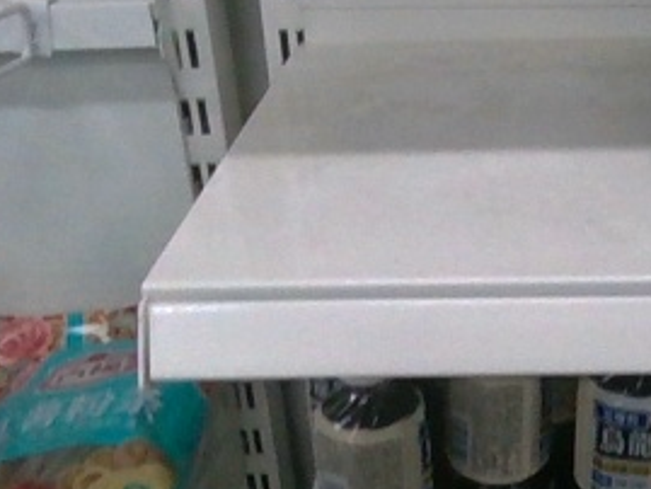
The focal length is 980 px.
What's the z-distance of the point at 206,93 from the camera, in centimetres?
73.8

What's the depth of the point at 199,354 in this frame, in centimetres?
38.1

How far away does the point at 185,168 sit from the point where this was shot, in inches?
29.9

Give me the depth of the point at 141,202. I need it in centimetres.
77.3

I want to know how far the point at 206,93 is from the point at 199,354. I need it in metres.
0.390

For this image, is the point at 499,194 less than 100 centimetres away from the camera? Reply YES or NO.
YES

